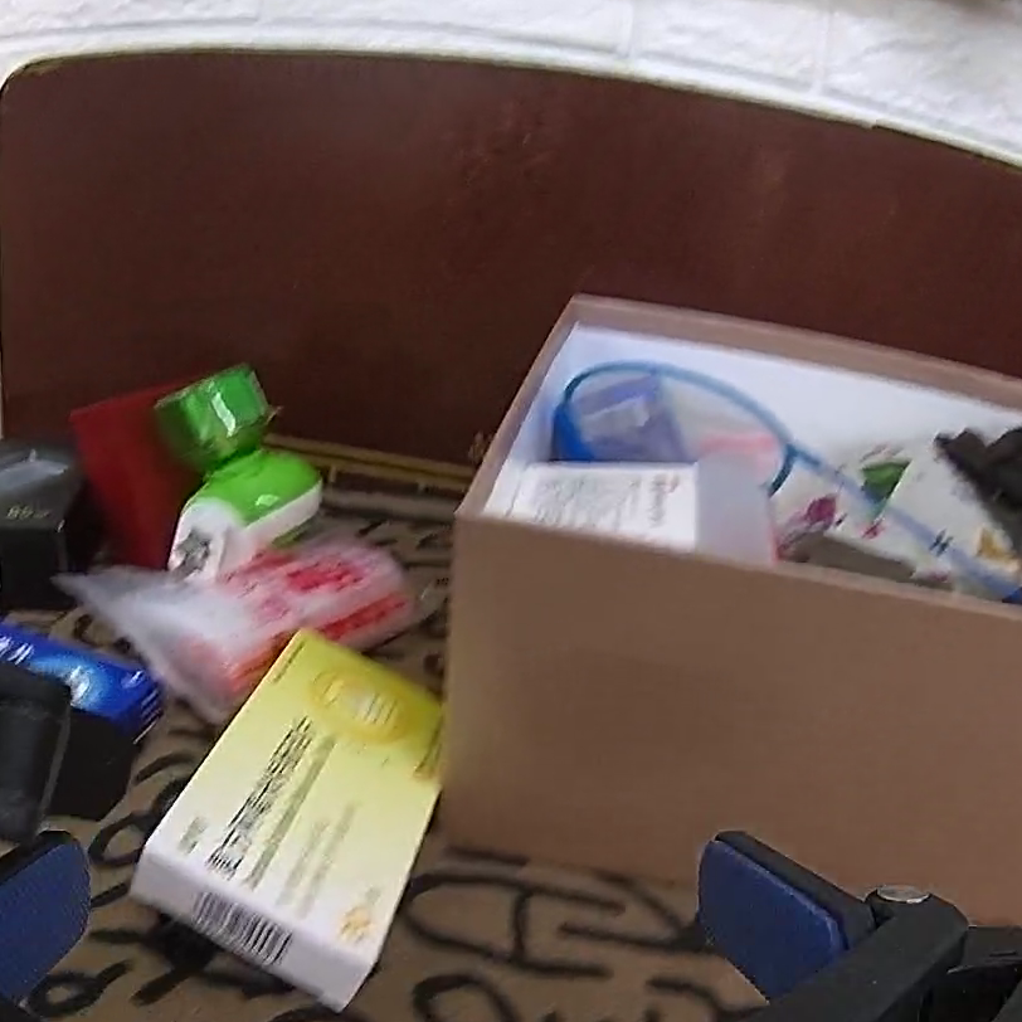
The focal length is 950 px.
Which half of the photo, right or left, would you crop off to keep the yellow medicine box at <303, 797>?
A. left
B. right
B. right
Suppose the image is mirrored so that its left and right trade places. Is the yellow medicine box at <303, 797> then on the right or left side?
A. right
B. left
A. right
